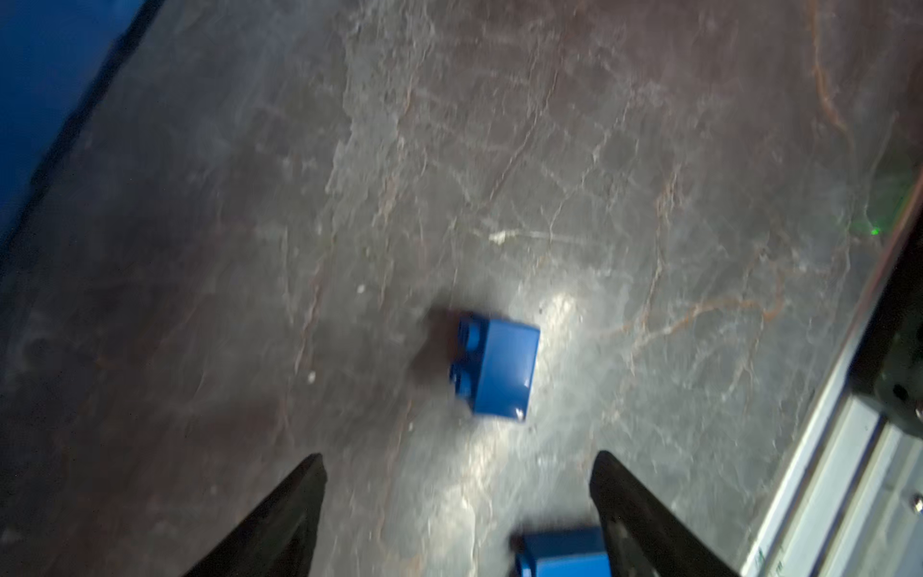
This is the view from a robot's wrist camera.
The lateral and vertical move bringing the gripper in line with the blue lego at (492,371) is 0.5 in right and 0.5 in up.
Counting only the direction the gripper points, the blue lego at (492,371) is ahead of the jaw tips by 1.0 in.
